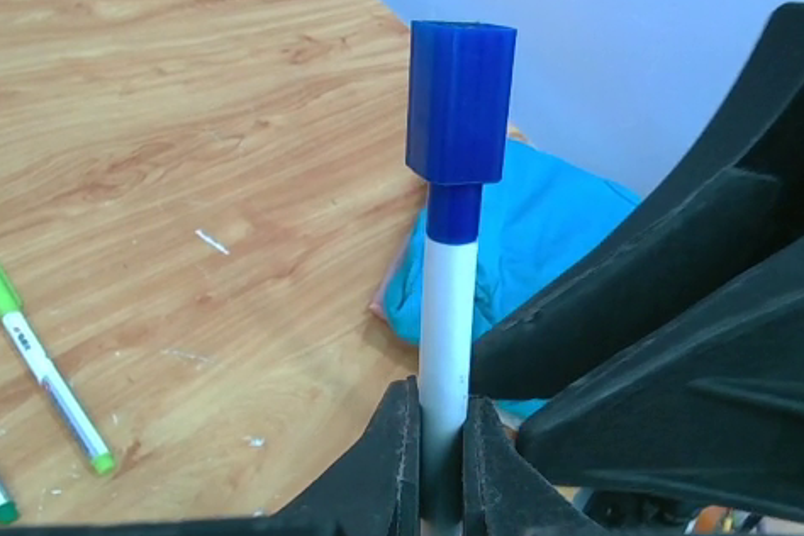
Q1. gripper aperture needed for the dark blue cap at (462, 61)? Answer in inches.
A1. 0.6

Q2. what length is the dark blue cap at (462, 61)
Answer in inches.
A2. 0.9

